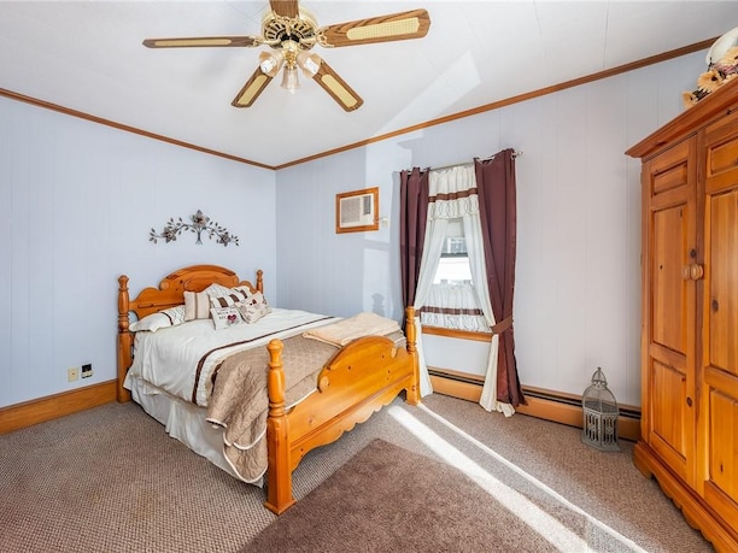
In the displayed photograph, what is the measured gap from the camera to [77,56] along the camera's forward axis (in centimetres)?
208

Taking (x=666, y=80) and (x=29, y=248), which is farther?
(x=29, y=248)

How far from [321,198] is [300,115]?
1.21 metres

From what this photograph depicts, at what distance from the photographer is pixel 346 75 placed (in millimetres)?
2314

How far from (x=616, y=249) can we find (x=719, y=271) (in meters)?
0.98

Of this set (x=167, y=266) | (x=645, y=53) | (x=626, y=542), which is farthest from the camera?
(x=167, y=266)

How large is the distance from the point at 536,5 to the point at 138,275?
3749 millimetres

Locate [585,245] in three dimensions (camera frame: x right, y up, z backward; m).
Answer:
(1.62, 0.24, -2.44)

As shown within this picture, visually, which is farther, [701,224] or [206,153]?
[206,153]

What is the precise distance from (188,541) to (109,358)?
2.23 metres

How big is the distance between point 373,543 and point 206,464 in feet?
4.02

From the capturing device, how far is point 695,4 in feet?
5.59

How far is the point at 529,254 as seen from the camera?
2.66 meters

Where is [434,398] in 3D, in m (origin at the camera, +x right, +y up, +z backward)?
(0.61, -1.13, -3.03)

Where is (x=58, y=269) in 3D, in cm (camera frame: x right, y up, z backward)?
(-260, 6, -273)

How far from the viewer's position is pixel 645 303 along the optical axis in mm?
1894

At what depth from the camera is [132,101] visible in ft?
8.66

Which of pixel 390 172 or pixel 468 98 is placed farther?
pixel 390 172

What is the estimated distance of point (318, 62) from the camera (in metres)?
1.56

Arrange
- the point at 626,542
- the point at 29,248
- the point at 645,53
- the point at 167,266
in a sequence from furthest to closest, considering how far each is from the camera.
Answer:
1. the point at 167,266
2. the point at 29,248
3. the point at 645,53
4. the point at 626,542

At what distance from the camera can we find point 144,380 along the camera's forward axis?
274 cm

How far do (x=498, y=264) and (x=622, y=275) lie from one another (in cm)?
83

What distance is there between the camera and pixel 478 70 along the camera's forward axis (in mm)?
2282
